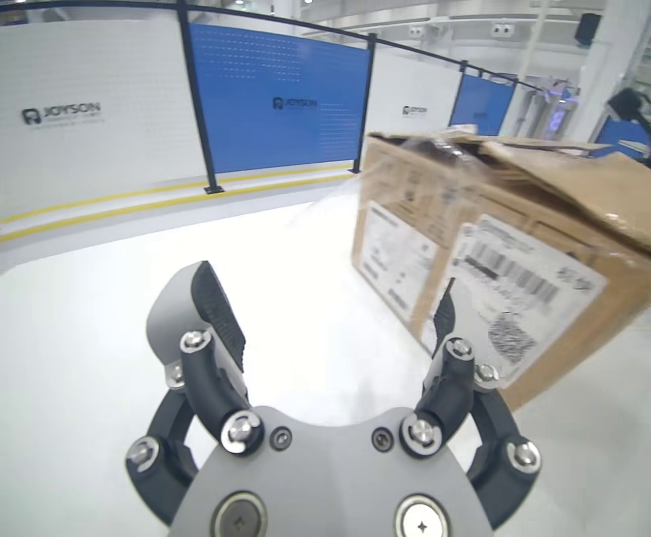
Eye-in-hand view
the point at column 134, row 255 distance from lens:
0.32 m
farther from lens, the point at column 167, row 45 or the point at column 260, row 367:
the point at column 167, row 45
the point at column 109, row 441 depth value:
0.16 m
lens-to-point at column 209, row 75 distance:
1.55 m
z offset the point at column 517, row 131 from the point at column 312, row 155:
1.86 m
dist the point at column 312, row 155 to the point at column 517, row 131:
4.23 m
